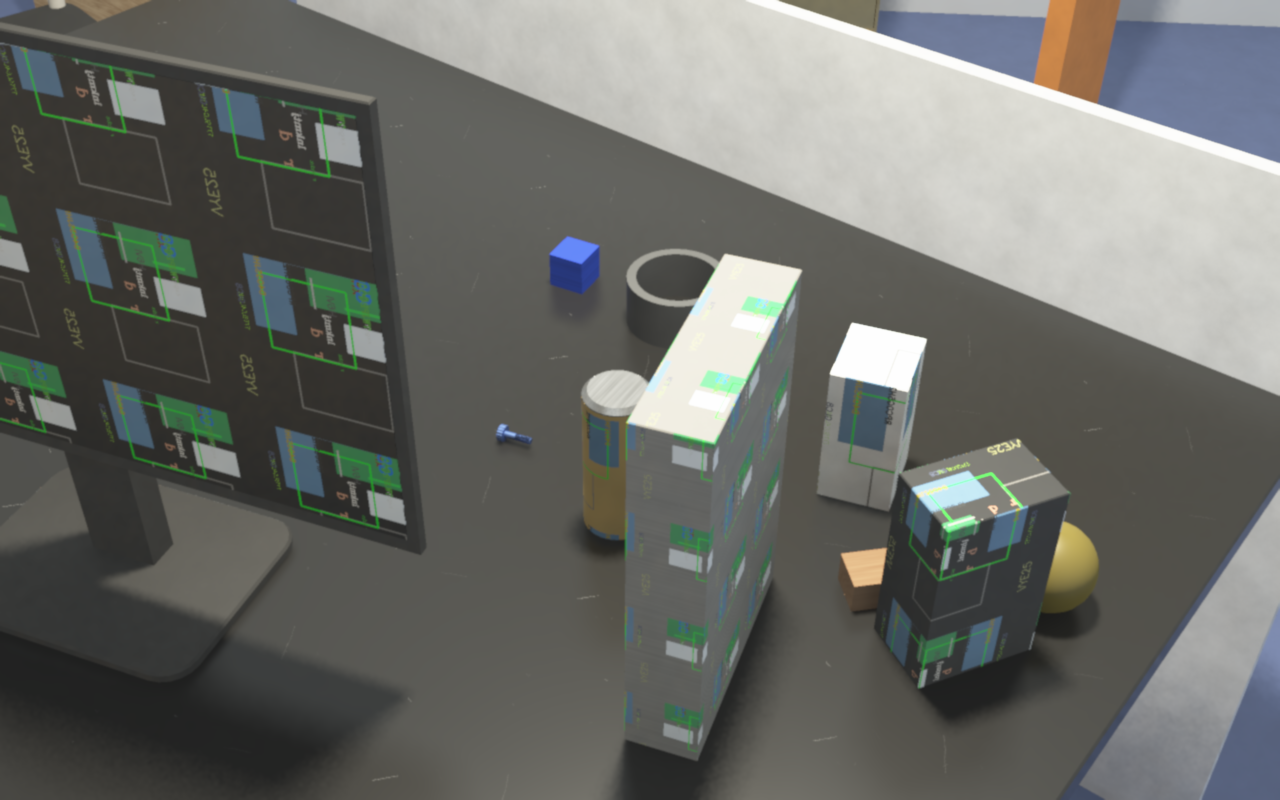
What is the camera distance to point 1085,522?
3.896ft

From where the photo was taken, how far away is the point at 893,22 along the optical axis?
3697 mm

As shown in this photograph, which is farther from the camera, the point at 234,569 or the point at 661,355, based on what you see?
the point at 661,355

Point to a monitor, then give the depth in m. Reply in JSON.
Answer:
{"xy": [189, 341], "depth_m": 0.941}

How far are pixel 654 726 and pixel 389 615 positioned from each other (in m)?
0.230

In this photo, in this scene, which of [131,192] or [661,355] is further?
[661,355]

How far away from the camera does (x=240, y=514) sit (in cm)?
117.0

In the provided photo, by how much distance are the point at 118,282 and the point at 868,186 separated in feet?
3.091

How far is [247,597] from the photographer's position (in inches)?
43.45

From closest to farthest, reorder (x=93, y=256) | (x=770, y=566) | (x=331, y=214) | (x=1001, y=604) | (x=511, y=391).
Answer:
(x=331, y=214)
(x=93, y=256)
(x=1001, y=604)
(x=770, y=566)
(x=511, y=391)

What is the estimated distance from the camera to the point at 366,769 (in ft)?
3.263

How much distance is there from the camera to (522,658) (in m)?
1.071

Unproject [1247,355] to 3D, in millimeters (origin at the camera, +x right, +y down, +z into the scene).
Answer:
(597, -44, 1464)

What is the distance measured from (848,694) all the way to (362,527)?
358 millimetres

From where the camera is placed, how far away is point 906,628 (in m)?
1.046

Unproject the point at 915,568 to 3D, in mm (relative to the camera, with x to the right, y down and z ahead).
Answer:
(187, 114, 1011)

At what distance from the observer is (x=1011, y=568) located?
1010 mm

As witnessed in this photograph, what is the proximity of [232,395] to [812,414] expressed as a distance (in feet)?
1.734
